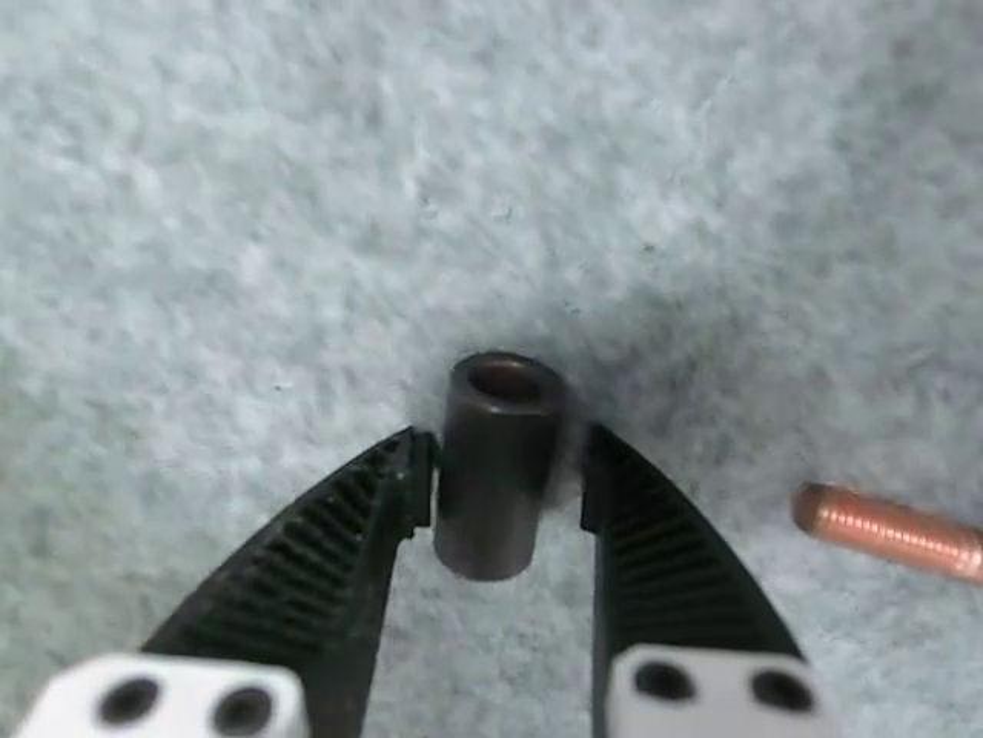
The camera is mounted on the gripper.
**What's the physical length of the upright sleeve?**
4.3 centimetres

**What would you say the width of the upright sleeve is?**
2.0 centimetres

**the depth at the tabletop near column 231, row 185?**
11.0 centimetres

